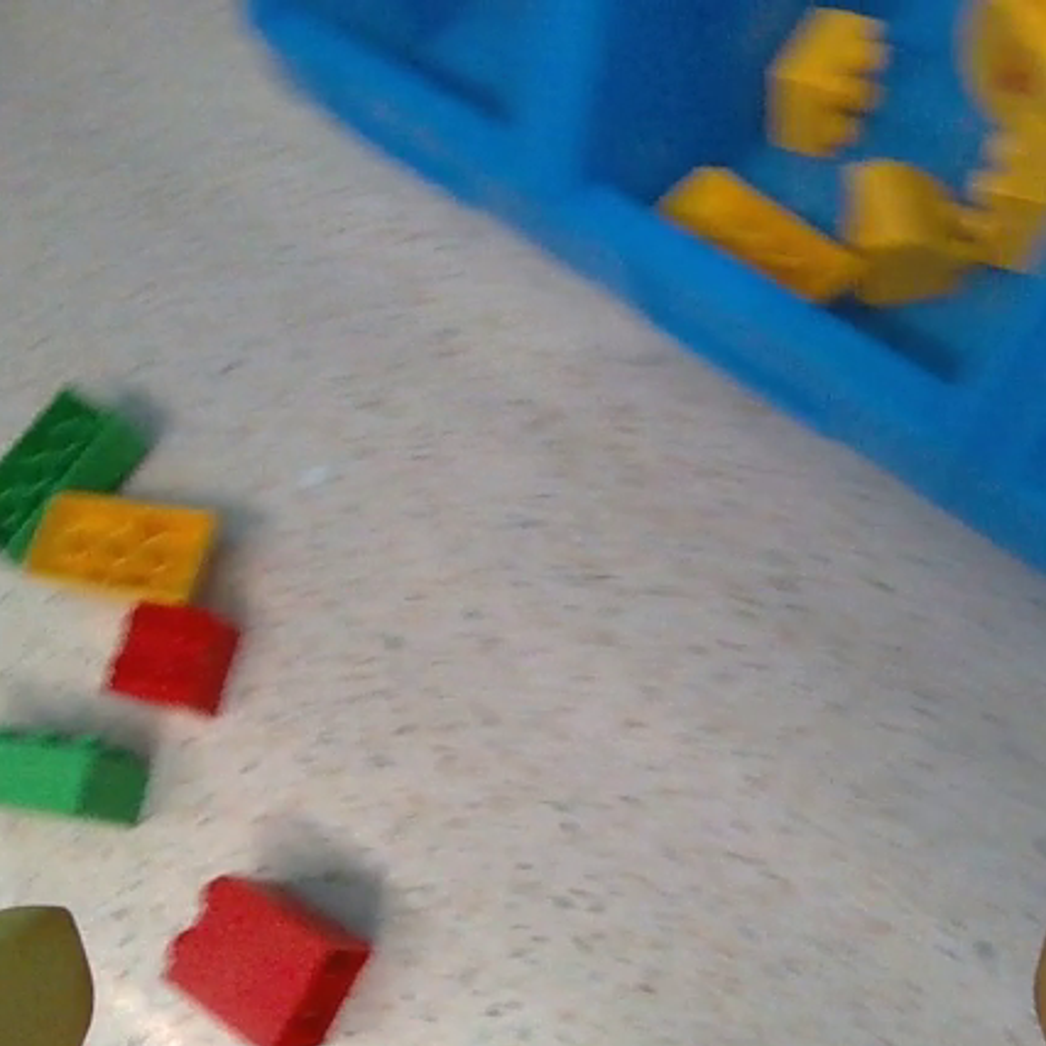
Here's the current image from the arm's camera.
If the robot pushed the green brick located at column 15, row 770 sideways toward the red block located at column 273, row 966, would it push to the right or left, as seen by the camera? Format: JSON
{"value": "right"}
Suppose a gust pushed the red block located at column 273, row 966 rightward in the camera's view. Would that bring it nearer to the yellow lego located at column 96, row 540 side to side? Format: JSON
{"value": "no"}
